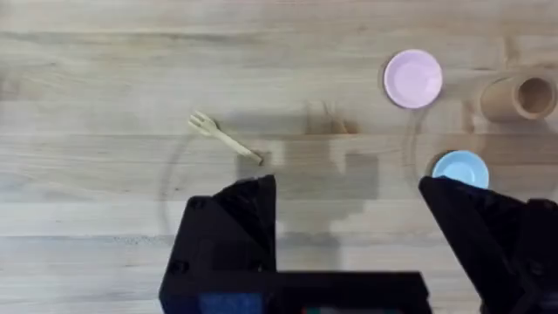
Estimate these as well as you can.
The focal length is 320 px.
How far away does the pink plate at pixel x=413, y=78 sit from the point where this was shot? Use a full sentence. Relative to the camera, the pink plate at pixel x=413, y=78 sits at a depth of 43.5 centimetres.
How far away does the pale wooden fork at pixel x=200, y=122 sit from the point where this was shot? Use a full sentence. Relative to the camera, the pale wooden fork at pixel x=200, y=122 sits at a depth of 43.2 centimetres.
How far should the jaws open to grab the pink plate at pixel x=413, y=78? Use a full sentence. The true width of the pink plate at pixel x=413, y=78 is 8.0 centimetres.
